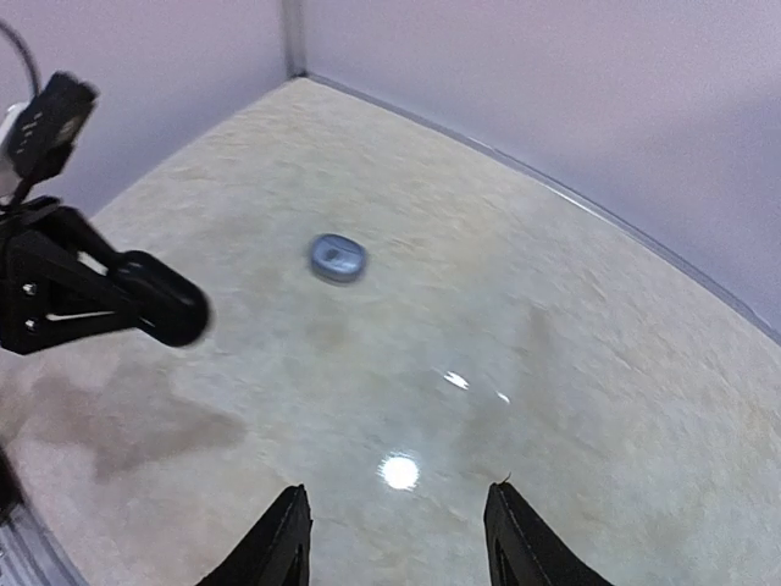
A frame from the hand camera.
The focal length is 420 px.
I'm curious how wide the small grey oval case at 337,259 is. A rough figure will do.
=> My estimate is 6 cm.
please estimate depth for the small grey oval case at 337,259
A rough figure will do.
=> 42 cm.
